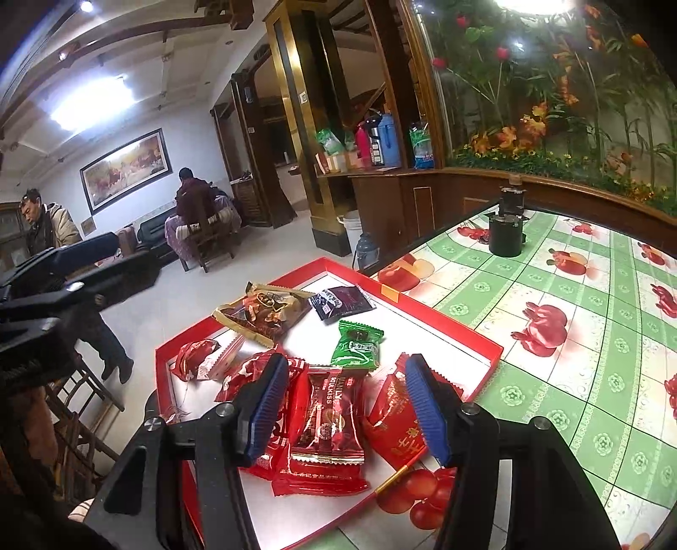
- Okay, the brown pack seen at 264,315 versus the surface at 394,432: which one's closer to the camera? Use a full sentence.
- In this photo, of the brown pack seen at 264,315 and the surface at 394,432, the one closer to the camera is the surface at 394,432.
- Please tell me the depth of the dark red cookie pack seen at 327,413 as seen from the camera. Use a full sentence.
- The camera depth at the dark red cookie pack seen at 327,413 is 6.0 inches.
- Is the distance from the camera to the surface at 127,371 smaller than the distance from the camera to the green candy seen at 358,344? Reply YES or NO.
- NO
- camera to the black pack seen at 340,302 longer than camera to the surface at 402,278? Reply YES or NO.
- NO
- Work out how far the surface at 151,191 is from the camera's viewpoint. Use a full sentence.
- The depth of the surface at 151,191 is 135.7 inches.
- Which one's further back, the surface at 319,221 or the surface at 221,206? Use a full sentence.
- When the surface at 319,221 and the surface at 221,206 are compared by camera distance, the farther is the surface at 221,206.
- Find the distance between the surface at 304,132 and the camera. Use a full sentence.
- The surface at 304,132 appears at a camera distance of 74.3 inches.
